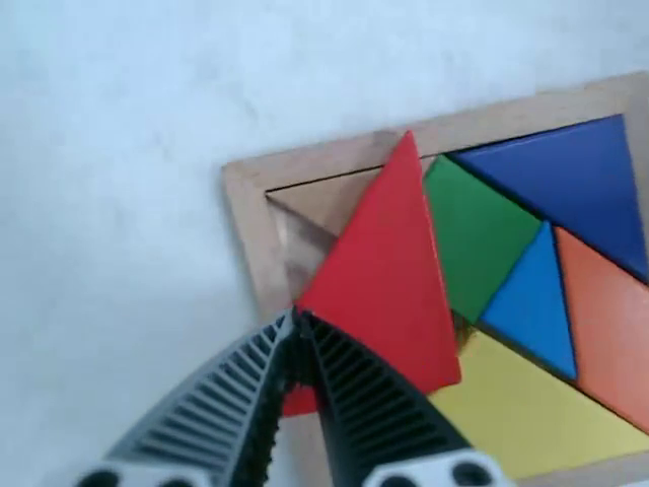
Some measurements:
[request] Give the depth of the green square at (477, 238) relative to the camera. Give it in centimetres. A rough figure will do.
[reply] 13
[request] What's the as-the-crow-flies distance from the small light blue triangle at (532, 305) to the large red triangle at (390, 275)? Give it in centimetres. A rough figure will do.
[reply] 4
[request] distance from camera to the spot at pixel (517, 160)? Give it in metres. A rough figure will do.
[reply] 0.12
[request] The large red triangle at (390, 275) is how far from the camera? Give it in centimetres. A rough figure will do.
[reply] 12
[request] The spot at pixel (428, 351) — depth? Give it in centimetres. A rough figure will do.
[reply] 13
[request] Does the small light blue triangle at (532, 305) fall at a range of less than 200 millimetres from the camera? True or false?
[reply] True
